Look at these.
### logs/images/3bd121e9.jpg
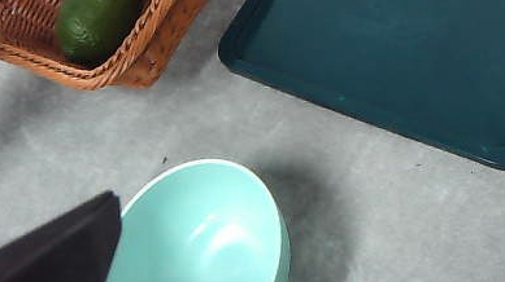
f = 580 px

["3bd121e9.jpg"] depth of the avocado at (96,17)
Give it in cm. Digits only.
47.1
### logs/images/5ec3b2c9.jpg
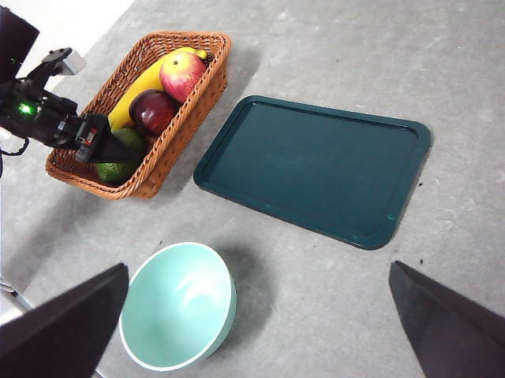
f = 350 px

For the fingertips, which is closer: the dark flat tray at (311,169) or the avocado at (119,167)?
dark flat tray
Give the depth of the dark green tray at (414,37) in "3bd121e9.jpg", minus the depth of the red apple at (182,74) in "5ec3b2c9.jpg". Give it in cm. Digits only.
-7.1
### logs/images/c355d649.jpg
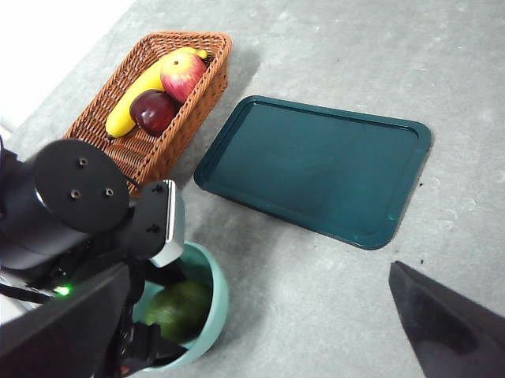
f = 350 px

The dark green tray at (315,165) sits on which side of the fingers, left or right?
right
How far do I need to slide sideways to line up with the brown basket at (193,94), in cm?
8.8 to the left
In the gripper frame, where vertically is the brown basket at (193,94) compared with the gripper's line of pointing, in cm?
1.6 up
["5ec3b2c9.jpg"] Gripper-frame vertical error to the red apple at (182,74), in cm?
3.9 up
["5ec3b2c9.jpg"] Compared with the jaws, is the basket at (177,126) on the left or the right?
left
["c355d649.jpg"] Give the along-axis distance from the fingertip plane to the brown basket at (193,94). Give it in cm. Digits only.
38.9
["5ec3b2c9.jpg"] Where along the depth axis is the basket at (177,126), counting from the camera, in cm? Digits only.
45.9
